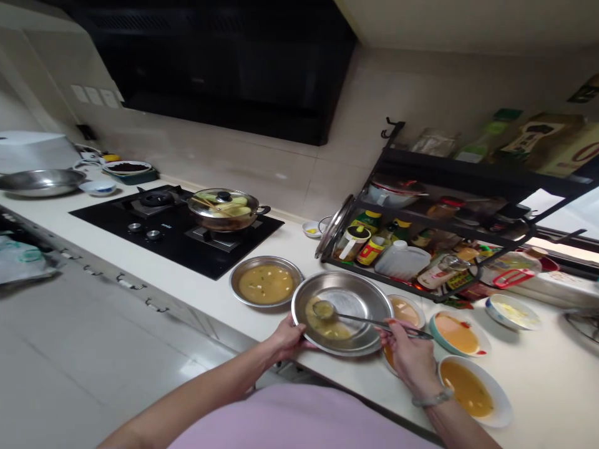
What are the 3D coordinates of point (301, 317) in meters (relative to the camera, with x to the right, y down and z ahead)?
(0.006, 0.326, 0.509)

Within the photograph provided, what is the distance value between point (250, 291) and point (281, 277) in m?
0.11

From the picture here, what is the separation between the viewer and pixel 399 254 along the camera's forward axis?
0.62 m

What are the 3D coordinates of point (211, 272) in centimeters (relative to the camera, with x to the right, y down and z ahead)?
(-28.9, 20.8, 61.8)

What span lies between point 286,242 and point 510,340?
789mm

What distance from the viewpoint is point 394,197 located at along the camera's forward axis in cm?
52.4

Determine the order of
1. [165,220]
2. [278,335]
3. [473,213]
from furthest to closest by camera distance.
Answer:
1. [165,220]
2. [473,213]
3. [278,335]

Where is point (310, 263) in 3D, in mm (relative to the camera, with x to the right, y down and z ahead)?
(41, 196, 724)

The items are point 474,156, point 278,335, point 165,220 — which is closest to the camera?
point 278,335

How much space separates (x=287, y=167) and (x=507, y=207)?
99.1 cm

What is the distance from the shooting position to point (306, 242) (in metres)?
0.81

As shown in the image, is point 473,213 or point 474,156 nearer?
point 474,156

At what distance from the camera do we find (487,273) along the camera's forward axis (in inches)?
23.61

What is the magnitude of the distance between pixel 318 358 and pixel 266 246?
480 mm

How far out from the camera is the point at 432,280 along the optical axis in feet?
2.00

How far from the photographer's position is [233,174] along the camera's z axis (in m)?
1.27

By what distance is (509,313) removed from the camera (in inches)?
24.62

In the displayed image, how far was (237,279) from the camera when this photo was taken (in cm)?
57.8

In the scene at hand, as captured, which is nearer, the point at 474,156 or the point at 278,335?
the point at 278,335

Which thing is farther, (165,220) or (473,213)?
(165,220)

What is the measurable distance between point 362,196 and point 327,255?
12.21 inches

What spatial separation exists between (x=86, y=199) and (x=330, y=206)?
119.5cm

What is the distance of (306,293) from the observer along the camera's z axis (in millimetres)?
553
